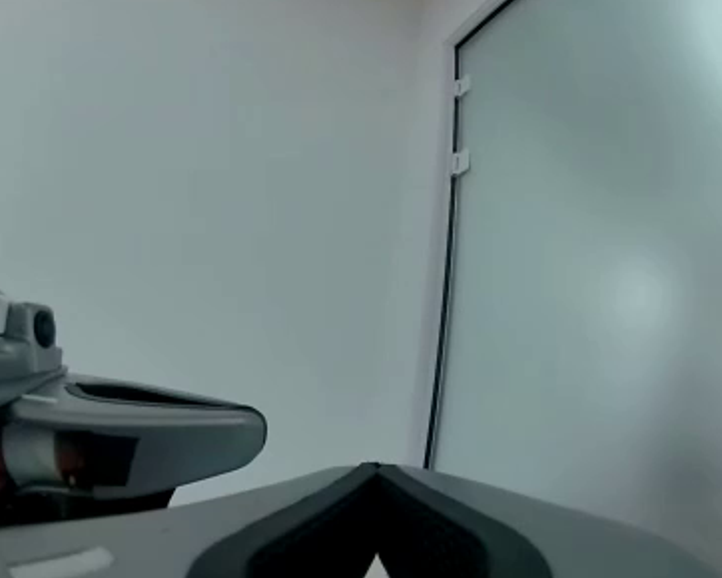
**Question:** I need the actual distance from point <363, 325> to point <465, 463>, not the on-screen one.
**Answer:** Approximately 426 mm.

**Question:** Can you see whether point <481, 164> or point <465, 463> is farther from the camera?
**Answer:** That's point <481, 164>.

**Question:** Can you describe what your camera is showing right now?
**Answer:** I see a plain pale wall beside a frosted glass panel, with grey and black gripper fingers along the bottom and another grey robotic part at the lower left.

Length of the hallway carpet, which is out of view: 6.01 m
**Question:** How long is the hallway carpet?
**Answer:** 6.01 m

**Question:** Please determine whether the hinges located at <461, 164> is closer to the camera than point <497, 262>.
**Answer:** No

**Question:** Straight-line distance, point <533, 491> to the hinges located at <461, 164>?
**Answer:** That's roughly 838 mm.

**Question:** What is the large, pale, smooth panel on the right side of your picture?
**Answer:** It looks like a frosted glass door or panel with a dark edge along its left side.

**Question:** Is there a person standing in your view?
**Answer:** No, there is no person in view.

